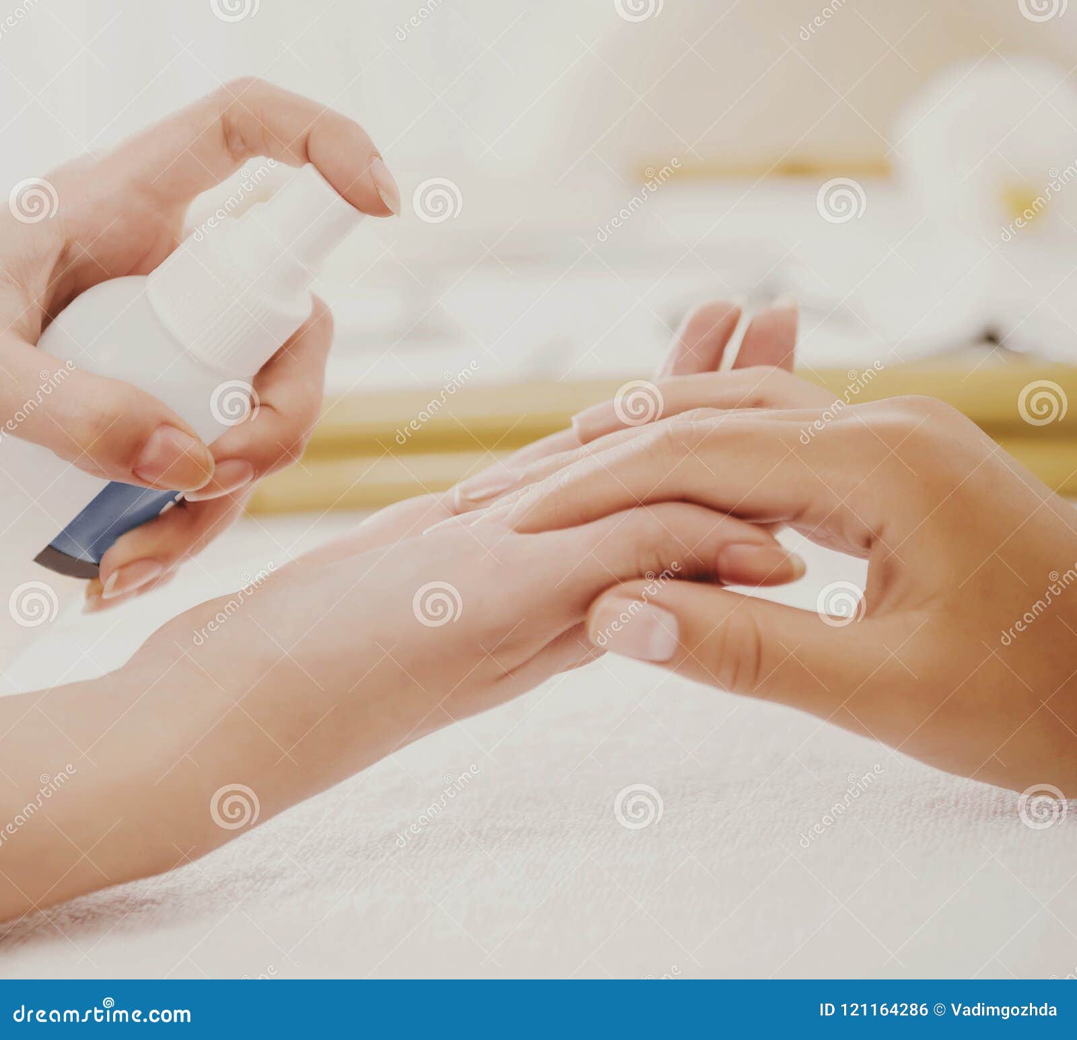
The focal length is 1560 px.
In this picture, how far from the camera is the bottle cap? Use a full sentence.
Answer:
The scene depth at the bottle cap is 315 millimeters.
Hey, how wide's the bottle cap? Use a full sentence.
Answer:
The breadth of the bottle cap is about 27 millimeters.
